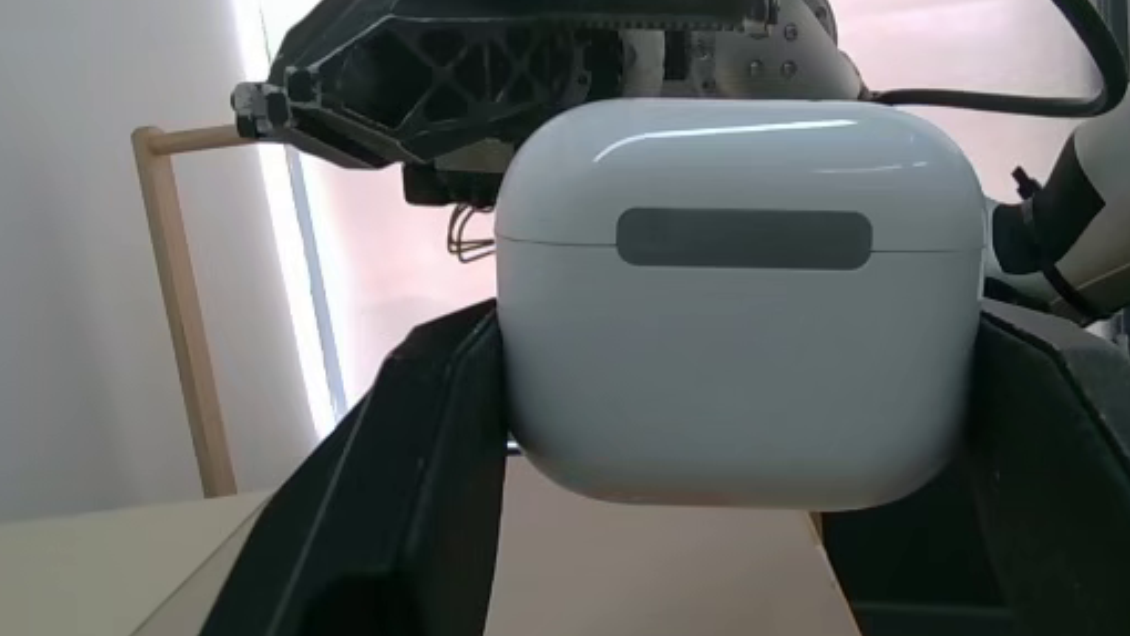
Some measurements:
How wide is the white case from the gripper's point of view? 4.9 cm
